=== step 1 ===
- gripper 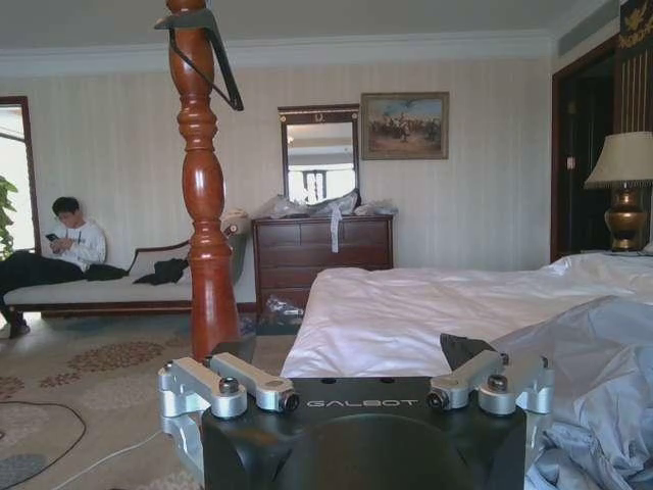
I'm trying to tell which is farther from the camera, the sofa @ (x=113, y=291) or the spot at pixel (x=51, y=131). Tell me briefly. Looks like the spot at pixel (x=51, y=131).
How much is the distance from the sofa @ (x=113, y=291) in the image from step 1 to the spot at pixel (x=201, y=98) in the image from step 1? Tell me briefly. Looks like 2.89 meters.
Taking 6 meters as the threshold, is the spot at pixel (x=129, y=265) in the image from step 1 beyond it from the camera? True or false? False
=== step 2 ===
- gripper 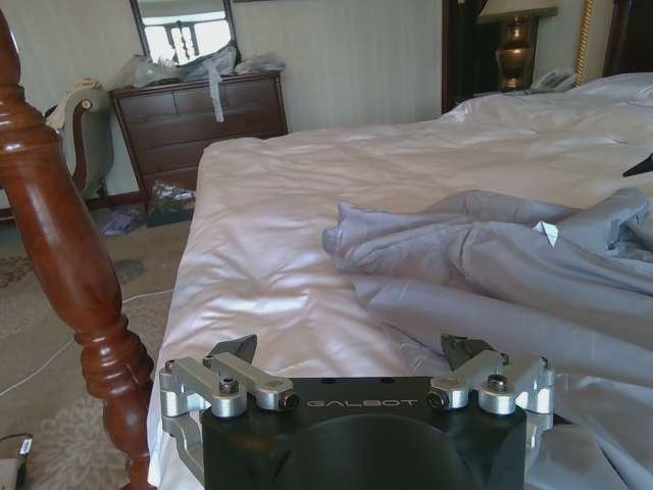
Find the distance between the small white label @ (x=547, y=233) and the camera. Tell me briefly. I'd say 0.44 meters.
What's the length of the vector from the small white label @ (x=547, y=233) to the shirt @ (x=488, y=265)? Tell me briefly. It's about 0.08 meters.
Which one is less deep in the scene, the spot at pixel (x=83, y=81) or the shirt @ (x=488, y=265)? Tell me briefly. Pretty sure it's the shirt @ (x=488, y=265).
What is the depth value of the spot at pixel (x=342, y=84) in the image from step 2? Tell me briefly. Maybe 3.53 meters.
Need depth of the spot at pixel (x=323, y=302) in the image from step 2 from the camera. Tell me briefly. It's roughly 0.46 meters from the lens.
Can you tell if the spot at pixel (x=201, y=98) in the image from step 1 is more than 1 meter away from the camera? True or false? False
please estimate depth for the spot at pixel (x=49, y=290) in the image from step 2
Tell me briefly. Estimated at 0.57 meters.
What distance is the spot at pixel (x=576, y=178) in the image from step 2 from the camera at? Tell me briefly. Close to 0.78 meters.
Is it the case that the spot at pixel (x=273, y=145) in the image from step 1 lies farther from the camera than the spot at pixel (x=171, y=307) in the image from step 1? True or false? True
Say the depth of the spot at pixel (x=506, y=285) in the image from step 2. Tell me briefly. It's roughly 0.41 meters from the lens.
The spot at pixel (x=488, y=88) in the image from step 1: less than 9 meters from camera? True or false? True
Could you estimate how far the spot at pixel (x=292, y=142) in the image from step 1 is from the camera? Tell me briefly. About 3.72 meters from the camera.
